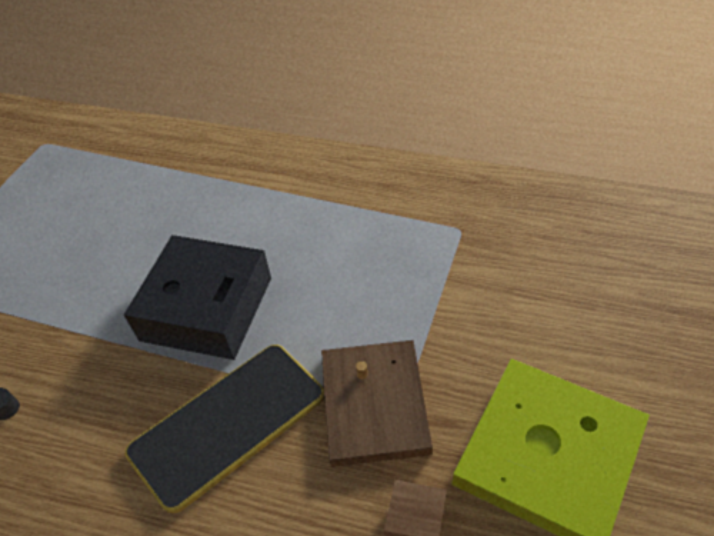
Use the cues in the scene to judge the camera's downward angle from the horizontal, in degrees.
48
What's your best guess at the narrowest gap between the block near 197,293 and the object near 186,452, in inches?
0.5
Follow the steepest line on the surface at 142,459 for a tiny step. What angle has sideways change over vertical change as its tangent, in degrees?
89
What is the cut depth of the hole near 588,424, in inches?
0.5
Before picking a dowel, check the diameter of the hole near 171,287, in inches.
0.6
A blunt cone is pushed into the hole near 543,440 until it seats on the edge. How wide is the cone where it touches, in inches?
1.1
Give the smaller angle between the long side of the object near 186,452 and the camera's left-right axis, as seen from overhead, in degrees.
41
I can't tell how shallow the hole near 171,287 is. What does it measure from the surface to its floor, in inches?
0.2
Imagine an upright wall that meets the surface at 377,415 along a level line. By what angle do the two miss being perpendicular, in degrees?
0
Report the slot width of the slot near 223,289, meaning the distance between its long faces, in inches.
0.4
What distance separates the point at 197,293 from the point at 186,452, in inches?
5.3
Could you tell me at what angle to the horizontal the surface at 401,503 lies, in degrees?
0
